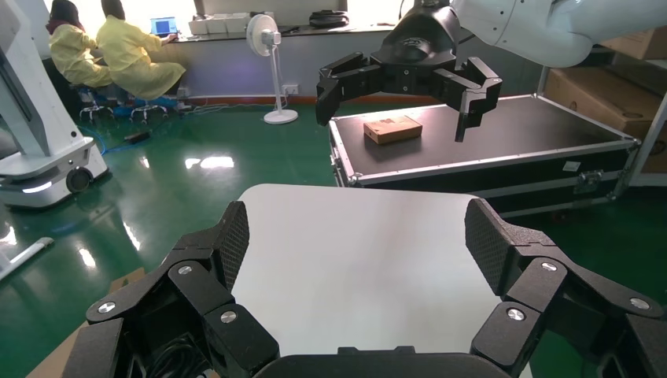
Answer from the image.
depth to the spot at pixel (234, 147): 2.97 m.
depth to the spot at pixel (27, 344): 1.45 m.
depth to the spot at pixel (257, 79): 3.56 m.
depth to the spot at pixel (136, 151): 2.92 m.
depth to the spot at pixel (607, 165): 1.51 m.
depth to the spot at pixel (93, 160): 2.56 m.
